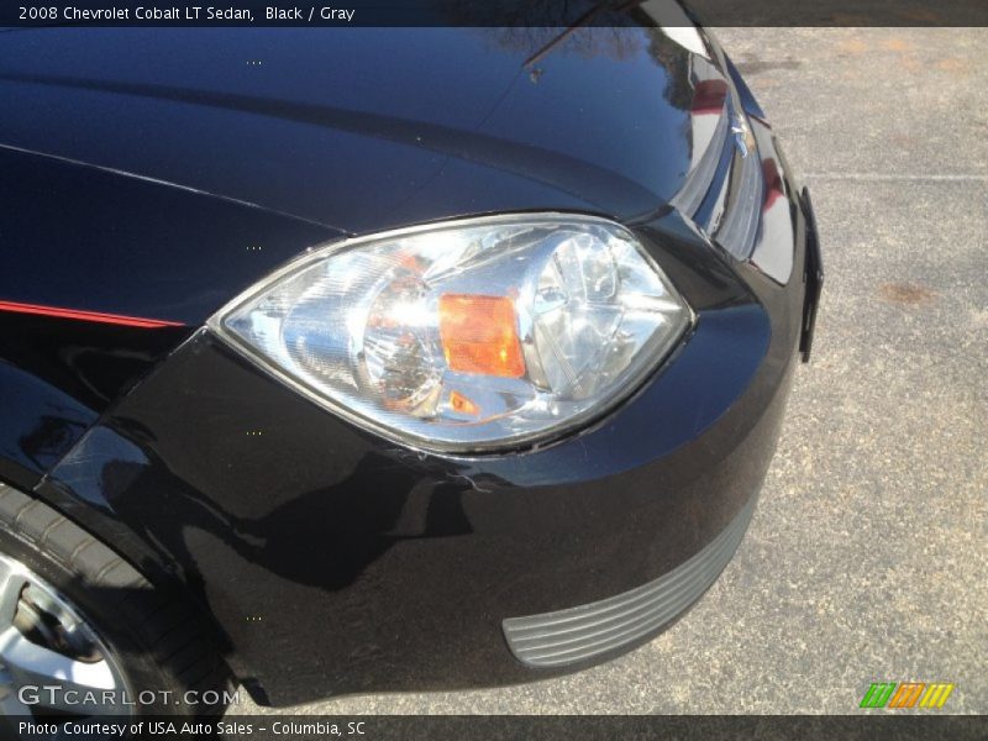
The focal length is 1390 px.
> width of the amber turn signal lens at x=481, y=335? (in meters) Digits only.
0.08
> Estimate how far from the lens the front bumper at x=445, y=526 is. (in meters) Digits only.
1.21
